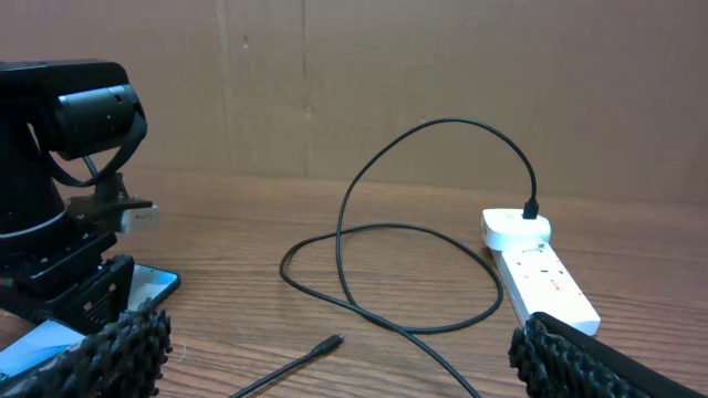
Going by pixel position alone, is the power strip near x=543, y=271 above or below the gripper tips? above
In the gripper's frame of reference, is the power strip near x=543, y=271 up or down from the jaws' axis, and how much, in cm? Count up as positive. -14.9
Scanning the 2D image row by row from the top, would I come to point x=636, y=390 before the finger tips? no
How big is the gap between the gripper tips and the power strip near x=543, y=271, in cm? 33.6
